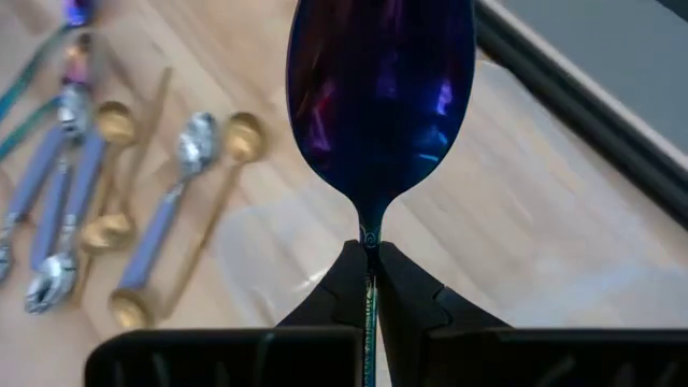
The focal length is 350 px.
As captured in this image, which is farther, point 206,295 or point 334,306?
point 206,295

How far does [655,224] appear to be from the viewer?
23.6 cm

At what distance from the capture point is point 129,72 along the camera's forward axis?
0.326 m

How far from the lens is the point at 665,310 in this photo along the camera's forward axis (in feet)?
0.741

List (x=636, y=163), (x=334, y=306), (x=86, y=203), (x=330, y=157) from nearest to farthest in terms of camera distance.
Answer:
(x=334, y=306), (x=330, y=157), (x=636, y=163), (x=86, y=203)

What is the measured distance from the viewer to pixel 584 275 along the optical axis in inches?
9.30

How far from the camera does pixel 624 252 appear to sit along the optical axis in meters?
0.235

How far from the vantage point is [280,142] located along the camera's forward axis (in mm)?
289

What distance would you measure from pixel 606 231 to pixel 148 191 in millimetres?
357

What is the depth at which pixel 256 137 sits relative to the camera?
0.907 ft

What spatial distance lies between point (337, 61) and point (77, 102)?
1.095 ft

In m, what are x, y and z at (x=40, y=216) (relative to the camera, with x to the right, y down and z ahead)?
(-0.272, 0.019, 0.311)

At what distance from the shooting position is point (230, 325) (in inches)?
10.53

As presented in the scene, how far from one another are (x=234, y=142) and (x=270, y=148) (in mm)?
29

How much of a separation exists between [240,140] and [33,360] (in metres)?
0.251

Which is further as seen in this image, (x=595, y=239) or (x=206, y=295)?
(x=206, y=295)

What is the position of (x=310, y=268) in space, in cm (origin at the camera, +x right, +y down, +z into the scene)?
(-2.4, 5.5, 26.6)
